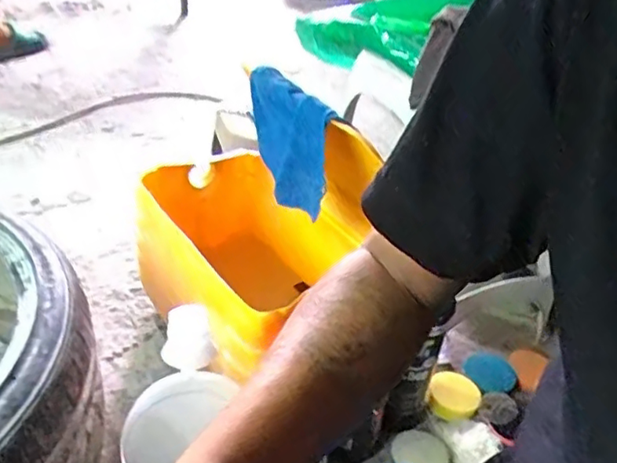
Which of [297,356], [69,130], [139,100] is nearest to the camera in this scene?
[297,356]

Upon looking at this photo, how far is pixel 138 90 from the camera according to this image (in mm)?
1741

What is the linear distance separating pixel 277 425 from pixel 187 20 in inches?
78.77

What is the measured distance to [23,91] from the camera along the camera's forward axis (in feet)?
5.037

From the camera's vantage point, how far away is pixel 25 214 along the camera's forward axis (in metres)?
1.218

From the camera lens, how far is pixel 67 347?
0.633 metres

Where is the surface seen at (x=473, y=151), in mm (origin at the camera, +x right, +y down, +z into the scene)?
(87, -42, 318)

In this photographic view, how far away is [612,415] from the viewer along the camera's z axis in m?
0.271

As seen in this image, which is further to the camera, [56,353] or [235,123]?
[235,123]

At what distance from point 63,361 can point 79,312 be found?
7.4 cm

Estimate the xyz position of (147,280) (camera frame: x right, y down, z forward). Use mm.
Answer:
(-227, 69, 853)

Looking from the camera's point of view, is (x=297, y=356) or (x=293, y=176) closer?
(x=297, y=356)

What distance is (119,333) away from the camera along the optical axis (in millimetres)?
971

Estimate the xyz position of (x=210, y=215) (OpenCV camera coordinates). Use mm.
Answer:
(-160, -26, 990)

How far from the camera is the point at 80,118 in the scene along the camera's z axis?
4.987 feet

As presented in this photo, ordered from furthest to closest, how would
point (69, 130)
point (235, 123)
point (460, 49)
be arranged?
point (69, 130) > point (235, 123) > point (460, 49)

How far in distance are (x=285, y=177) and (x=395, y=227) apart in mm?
398

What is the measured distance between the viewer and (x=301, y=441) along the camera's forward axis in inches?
12.82

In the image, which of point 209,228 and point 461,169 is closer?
point 461,169

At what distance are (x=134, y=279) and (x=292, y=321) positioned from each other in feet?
2.481

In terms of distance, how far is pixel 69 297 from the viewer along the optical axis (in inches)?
26.38

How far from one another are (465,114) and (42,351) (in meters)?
0.488
